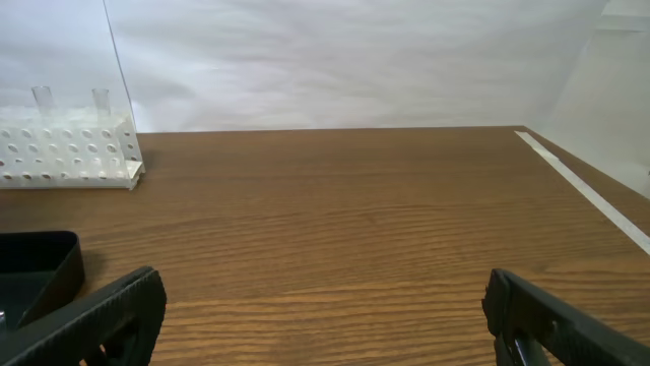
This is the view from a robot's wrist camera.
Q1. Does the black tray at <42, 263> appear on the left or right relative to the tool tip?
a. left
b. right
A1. a

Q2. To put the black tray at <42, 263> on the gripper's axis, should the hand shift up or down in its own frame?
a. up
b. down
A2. b

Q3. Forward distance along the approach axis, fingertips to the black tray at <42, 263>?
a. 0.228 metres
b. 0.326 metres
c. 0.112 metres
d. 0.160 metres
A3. d

